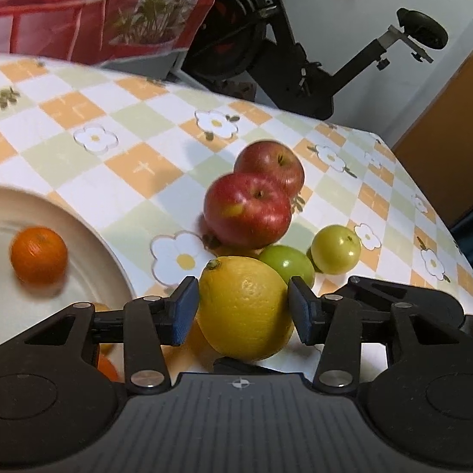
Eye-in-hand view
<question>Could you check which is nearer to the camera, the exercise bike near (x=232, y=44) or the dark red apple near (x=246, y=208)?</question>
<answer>the dark red apple</answer>
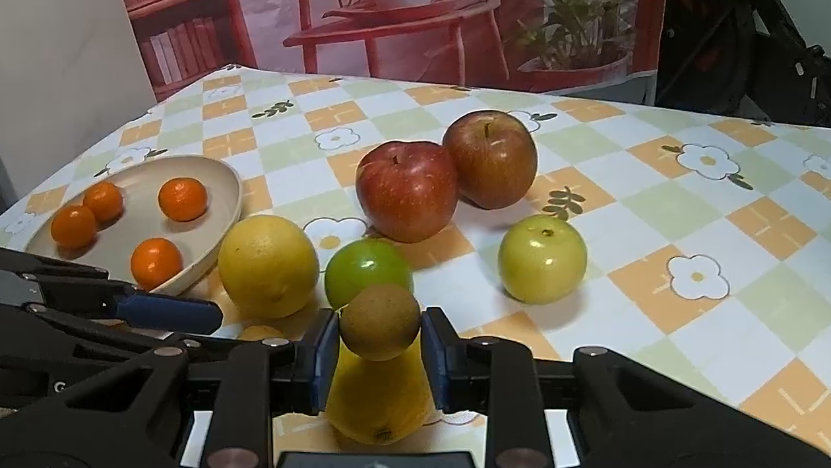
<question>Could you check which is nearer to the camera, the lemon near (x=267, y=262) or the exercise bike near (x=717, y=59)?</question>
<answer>the lemon</answer>
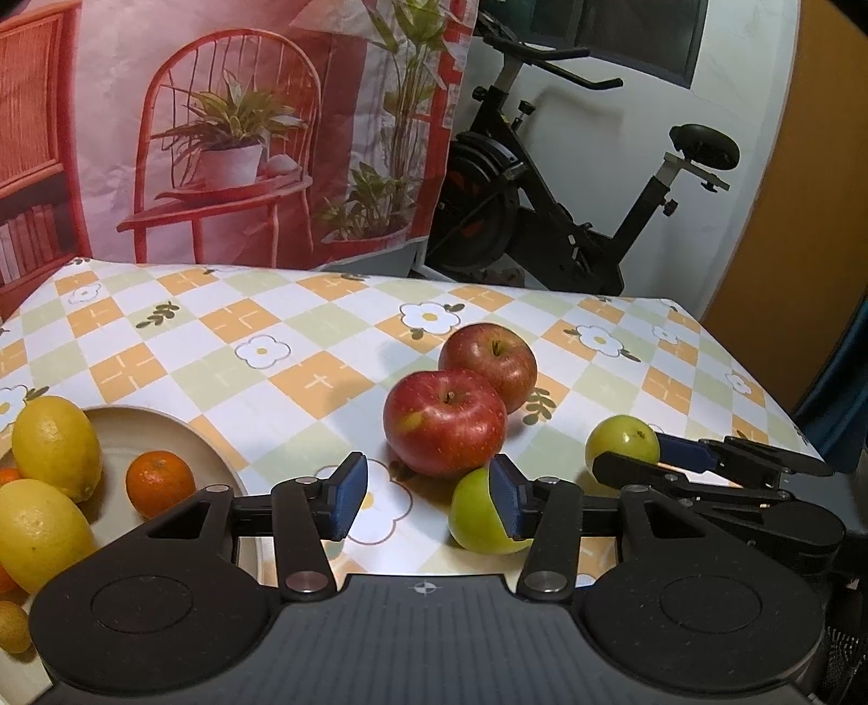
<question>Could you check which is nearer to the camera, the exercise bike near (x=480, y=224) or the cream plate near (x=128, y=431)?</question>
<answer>the cream plate</answer>
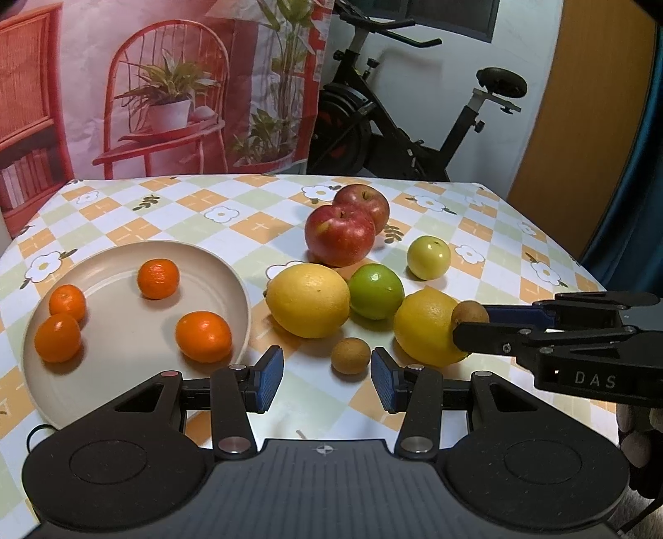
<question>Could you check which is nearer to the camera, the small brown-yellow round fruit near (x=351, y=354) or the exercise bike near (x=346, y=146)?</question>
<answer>the small brown-yellow round fruit</answer>
